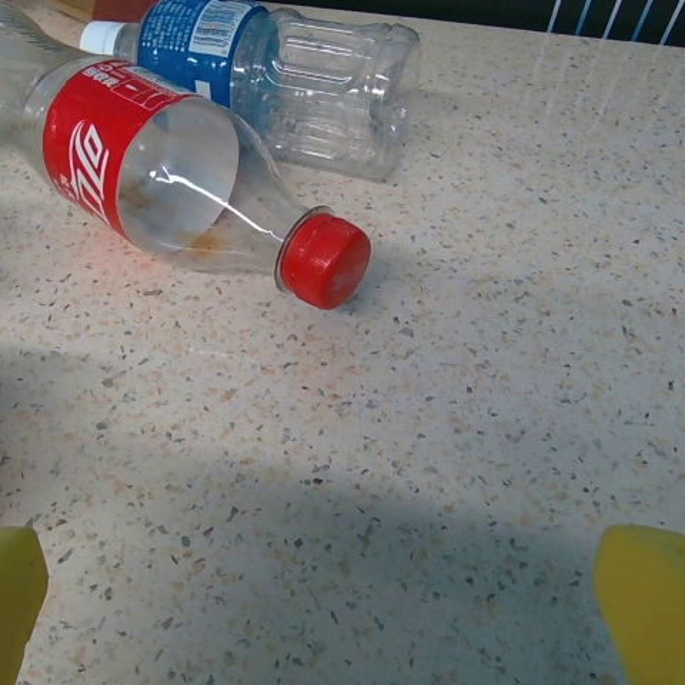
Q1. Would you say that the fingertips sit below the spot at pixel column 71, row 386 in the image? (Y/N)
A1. Y

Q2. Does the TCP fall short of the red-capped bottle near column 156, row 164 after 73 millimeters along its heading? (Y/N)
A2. Y

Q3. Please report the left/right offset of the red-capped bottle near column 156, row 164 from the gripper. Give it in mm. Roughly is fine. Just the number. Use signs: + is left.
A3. 54

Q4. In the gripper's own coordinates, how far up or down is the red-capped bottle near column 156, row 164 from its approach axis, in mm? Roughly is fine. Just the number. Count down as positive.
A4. -44

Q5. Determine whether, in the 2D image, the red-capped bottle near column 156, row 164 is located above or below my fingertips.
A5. above

